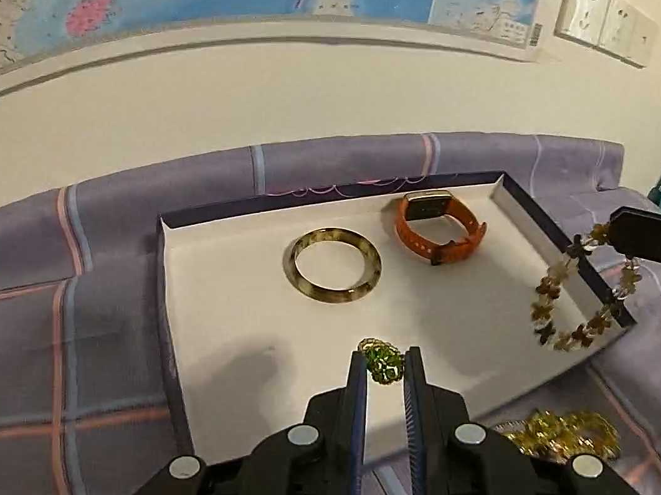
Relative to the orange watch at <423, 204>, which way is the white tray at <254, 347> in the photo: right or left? Left
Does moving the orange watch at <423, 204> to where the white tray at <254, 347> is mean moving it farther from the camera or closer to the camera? Closer
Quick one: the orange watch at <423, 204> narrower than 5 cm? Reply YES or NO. NO
